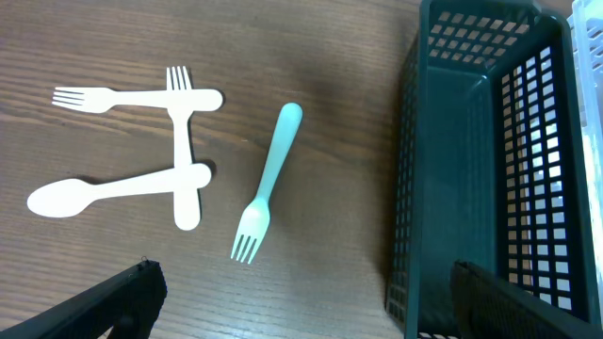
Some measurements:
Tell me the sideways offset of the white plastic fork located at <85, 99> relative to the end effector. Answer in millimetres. left: 216
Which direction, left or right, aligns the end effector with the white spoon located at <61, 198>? left
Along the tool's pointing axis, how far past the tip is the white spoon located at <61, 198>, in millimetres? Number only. 160
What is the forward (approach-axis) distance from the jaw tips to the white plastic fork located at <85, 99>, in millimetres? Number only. 229
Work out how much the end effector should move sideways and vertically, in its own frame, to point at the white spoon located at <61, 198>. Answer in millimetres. left: 215 / down: 69
